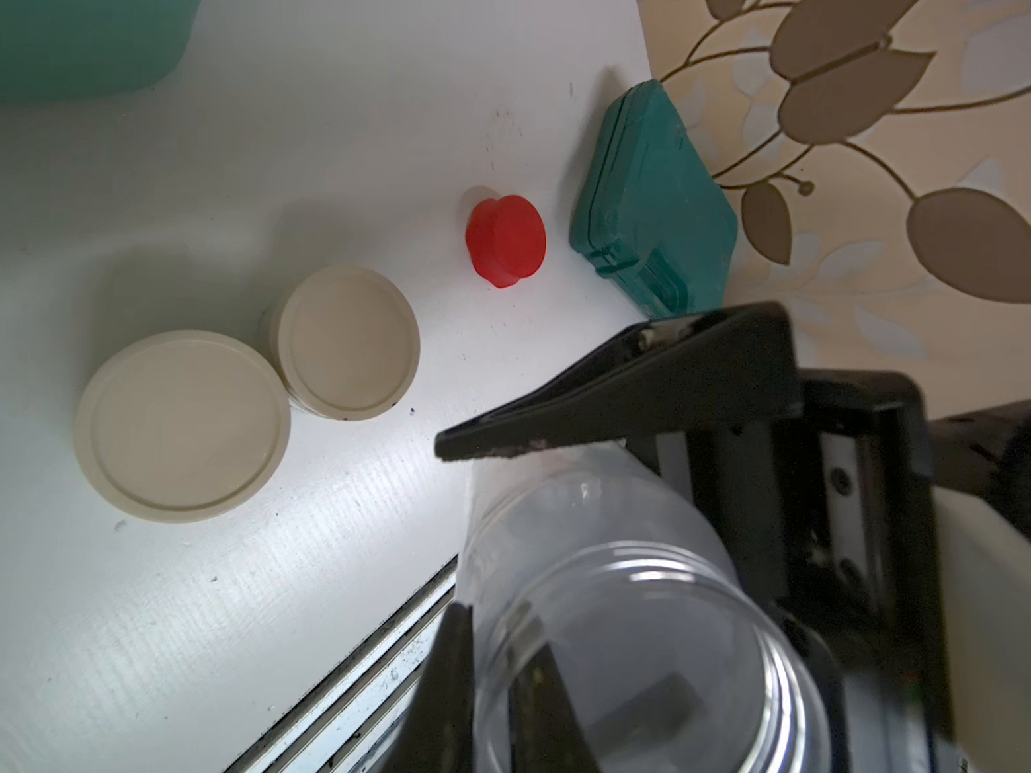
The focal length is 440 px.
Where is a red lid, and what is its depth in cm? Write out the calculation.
Position in the image: (504, 225)
Opposite edges: (469, 251), (544, 229)
Span in the image = sqrt((544 - 469)**2 + (251 - 229)**2) = 78 px
Real span ~ 7.0 cm
Distance = focal length * real span / span in the image = 440 * 7.0 / 78 = 39.5 cm
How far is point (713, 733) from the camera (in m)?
0.08
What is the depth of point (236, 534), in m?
0.27
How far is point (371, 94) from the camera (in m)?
0.32
